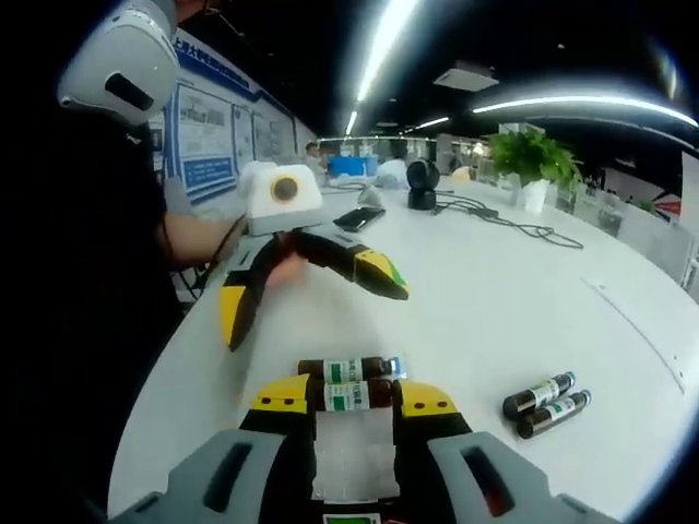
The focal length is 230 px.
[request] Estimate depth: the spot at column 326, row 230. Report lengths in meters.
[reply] Around 0.241 m
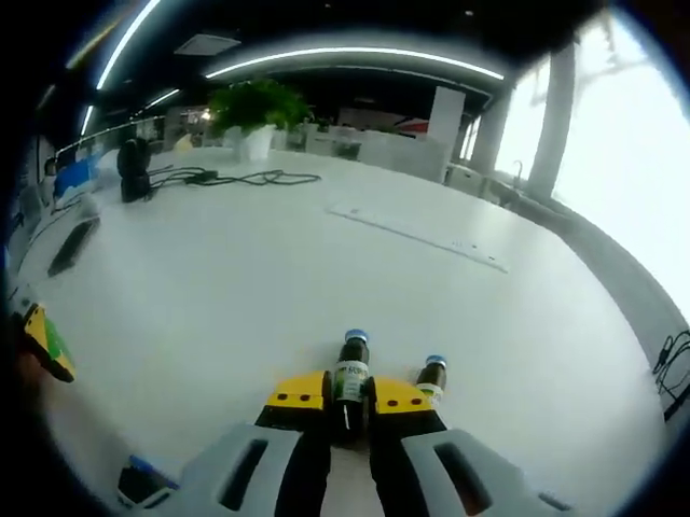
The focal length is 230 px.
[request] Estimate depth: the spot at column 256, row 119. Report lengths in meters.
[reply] Around 0.539 m
